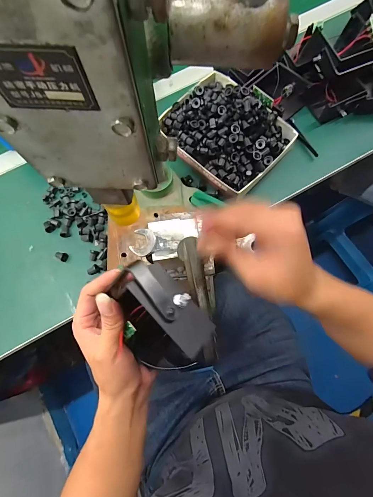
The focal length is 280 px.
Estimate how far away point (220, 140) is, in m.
0.46
